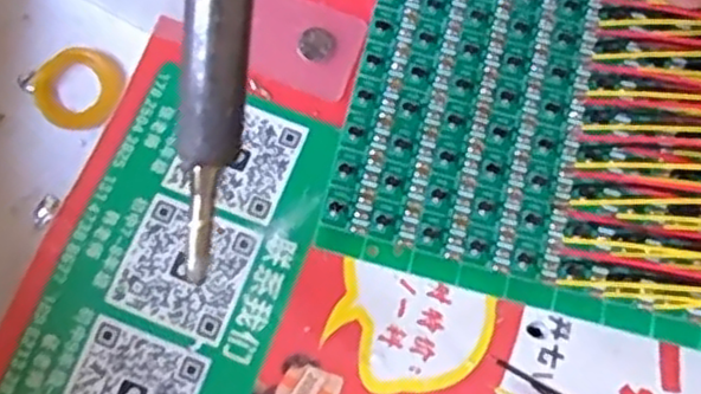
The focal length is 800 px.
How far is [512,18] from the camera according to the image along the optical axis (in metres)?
0.180

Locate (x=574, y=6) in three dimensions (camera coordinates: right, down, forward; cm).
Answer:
(5.0, -4.3, 18.2)

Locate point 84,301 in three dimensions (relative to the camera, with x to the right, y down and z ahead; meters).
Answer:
(-0.052, 0.020, 0.152)

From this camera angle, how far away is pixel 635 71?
0.179 m

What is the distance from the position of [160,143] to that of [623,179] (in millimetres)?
98

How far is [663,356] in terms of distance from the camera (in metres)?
0.166

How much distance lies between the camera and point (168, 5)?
17.5cm

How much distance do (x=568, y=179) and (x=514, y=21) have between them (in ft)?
0.123

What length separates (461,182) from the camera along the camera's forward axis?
16.9 cm

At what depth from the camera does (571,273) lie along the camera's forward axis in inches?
6.58

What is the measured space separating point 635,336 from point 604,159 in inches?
1.46

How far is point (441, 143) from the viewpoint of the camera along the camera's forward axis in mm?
171

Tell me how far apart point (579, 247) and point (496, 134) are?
29mm

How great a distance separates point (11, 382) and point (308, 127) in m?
0.078

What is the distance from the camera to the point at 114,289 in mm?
153

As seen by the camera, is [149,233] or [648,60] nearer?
[149,233]

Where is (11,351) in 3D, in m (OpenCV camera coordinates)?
(-0.064, 0.029, 0.148)

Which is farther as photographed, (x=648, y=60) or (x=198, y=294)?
(x=648, y=60)

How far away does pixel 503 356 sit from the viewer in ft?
0.530

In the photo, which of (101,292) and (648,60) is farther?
(648,60)
